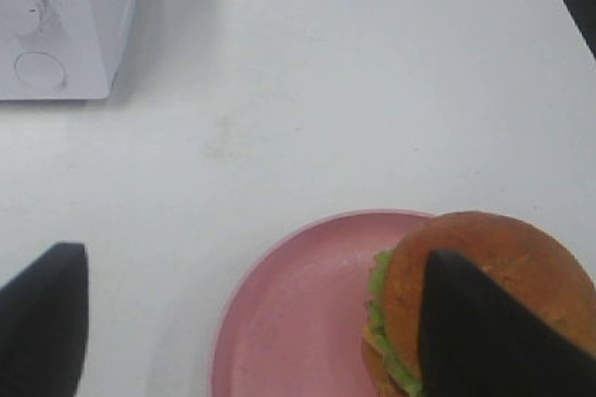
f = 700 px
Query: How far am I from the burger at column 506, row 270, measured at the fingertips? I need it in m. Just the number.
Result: 0.234
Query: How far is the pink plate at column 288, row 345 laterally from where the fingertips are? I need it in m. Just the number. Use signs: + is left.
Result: -0.020
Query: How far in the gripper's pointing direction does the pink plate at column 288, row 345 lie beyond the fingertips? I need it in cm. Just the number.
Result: 22.9
